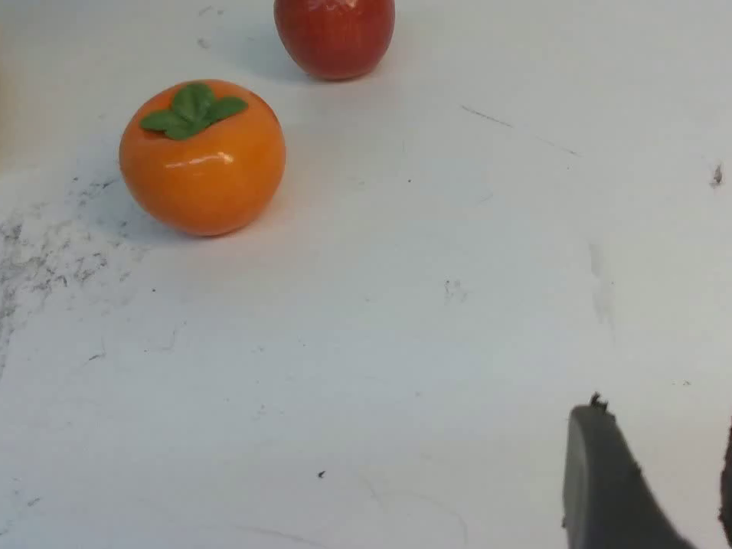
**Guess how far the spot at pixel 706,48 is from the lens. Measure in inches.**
Approximately 17.5 in.

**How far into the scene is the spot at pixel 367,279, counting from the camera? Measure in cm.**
It's 33.0 cm away.

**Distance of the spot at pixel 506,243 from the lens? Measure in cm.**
Its depth is about 33.4 cm.

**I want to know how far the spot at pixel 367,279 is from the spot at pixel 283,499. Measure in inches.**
Just about 4.6 in.

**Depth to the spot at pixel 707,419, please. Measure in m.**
It's about 0.248 m away.

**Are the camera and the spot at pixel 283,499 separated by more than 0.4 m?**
no

